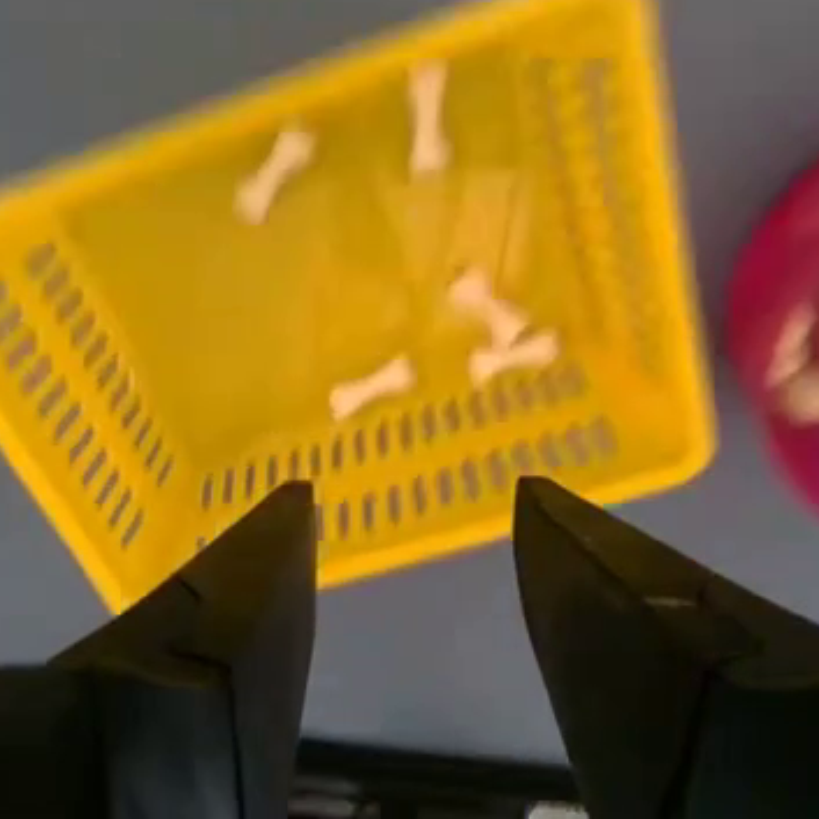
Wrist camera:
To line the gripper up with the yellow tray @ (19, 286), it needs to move 0.089 m to the left.
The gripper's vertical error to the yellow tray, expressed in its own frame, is 0.018 m up.
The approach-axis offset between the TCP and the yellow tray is 0.083 m.
